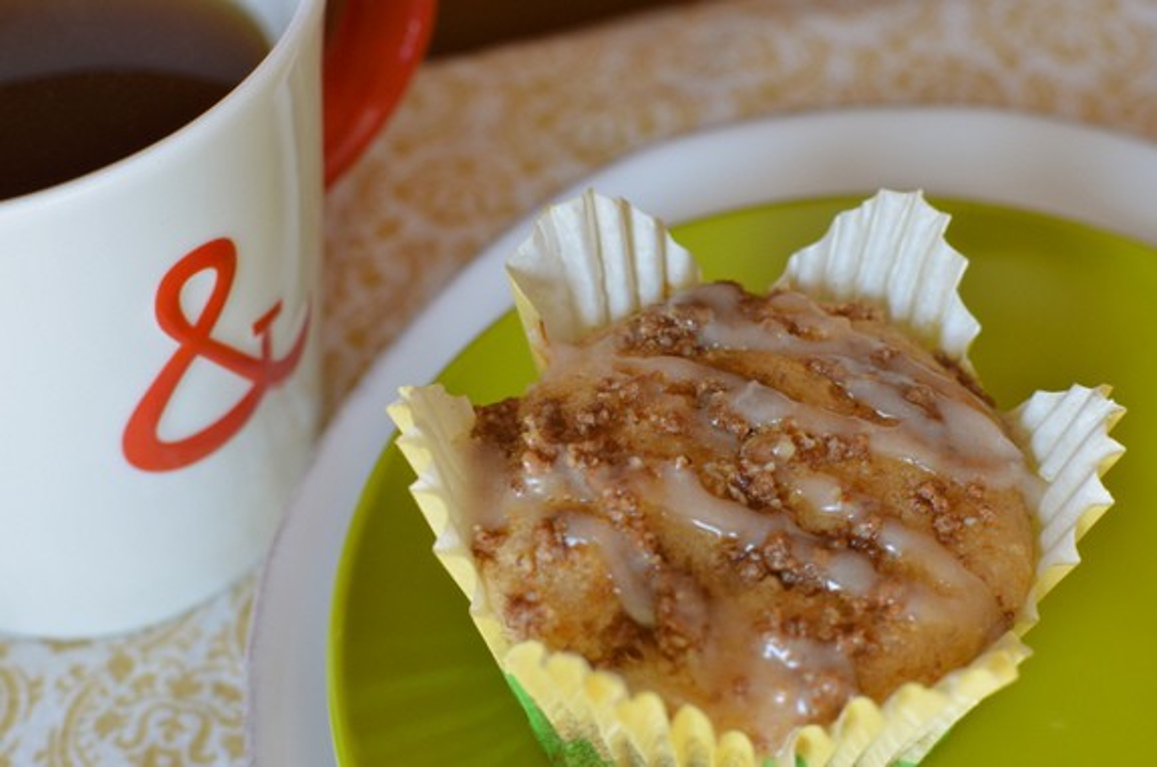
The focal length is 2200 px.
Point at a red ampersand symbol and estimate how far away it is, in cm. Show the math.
Position in the image: (210, 351)
Opposite edges: (168, 470), (236, 248)
Apparent span = sqrt((236 - 168)^2 + (470 - 248)^2) = 232 px
Real span: about 3.2 cm
Distance = focal length * real span / apparent span = 2200 * 3.2 / 232 = 30.3 cm
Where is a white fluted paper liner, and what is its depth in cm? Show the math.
Position in the image: (687, 731)
Opposite edges: (439, 550), (1115, 453)
Apparent span = sqrt((1115 - 439)^2 + (550 - 453)^2) = 683 px
Real span: about 9.1 cm
Distance = focal length * real span / apparent span = 2200 * 9.1 / 683 = 29.3 cm
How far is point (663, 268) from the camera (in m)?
0.33
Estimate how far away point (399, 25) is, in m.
0.35
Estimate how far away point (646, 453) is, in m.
0.30
